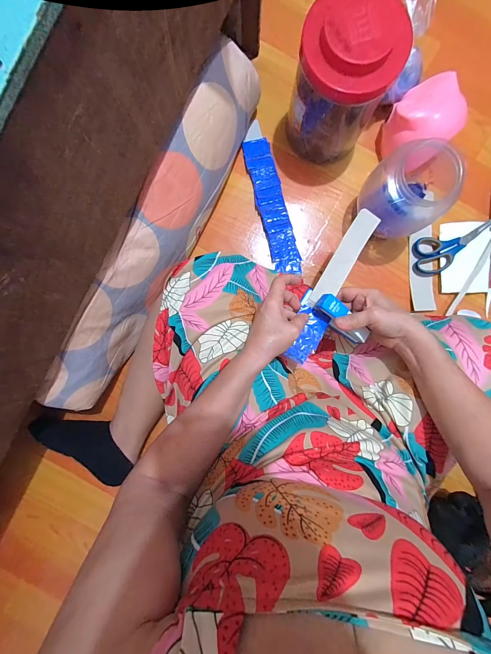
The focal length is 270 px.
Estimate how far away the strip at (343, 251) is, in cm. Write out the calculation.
Endpoints: (368, 211), (312, 306)
True size ≈ 17.0 cm
Size in pixels = √((368 - 312)² + (306 - 211)²) = 110 px
Depth = focal length · true size / size in pixels = 270 · 17.0 / 110 = 41.7 cm
